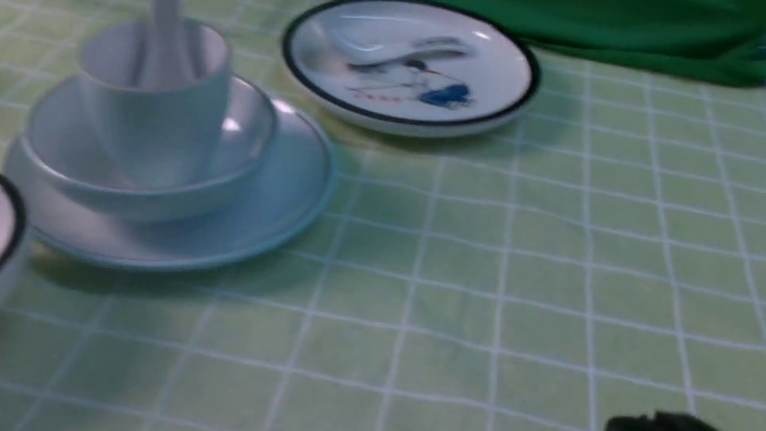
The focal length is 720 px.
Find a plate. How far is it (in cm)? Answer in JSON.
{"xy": [435, 97], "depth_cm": 51.9}
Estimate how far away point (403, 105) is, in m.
0.50
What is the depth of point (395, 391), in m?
0.33
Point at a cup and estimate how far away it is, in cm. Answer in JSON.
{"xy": [157, 126], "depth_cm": 34.5}
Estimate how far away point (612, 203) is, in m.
0.46
